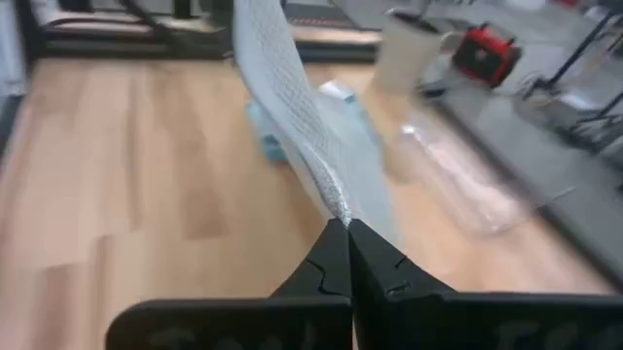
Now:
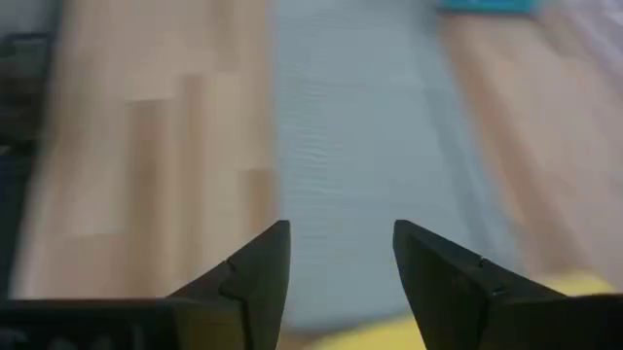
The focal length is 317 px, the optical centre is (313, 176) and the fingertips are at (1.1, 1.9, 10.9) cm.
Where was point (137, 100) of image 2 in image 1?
[48, 266]
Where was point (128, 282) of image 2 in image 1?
out of view
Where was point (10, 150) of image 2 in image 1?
out of view
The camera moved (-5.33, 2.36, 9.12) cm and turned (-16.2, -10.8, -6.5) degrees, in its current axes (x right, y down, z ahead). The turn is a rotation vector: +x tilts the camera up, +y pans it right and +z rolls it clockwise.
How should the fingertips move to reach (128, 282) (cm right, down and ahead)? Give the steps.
Match in image 1: out of view, so can't triangulate
Depth by eye ~ 20.1 cm
Right of the camera = (x - centre x) * depth / focal length = (128 - 313) * 20.1 / 317 = -11.7 cm
Down from the camera = (y - centre y) * depth / focal length = (282 - 176) * 20.1 / 317 = 6.7 cm
Offset = (right, down, depth) - fingertips = (-11.7, 6.7, 20.1) - (1.1, 1.9, 10.9) = (-12.8, 4.8, 9.2) cm
Between the fingers? no
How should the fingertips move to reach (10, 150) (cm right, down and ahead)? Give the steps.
Match in image 1: out of view, so can't triangulate
Depth by eye ~ 21.8 cm
Right of the camera ~ -21.1 cm
Down from the camera ~ -1.9 cm
Offset = (right, down, depth) - fingertips = (-21.1, -1.9, 21.8) - (1.1, 1.9, 10.9) = (-22.2, -3.8, 10.9) cm
Between the fingers? no
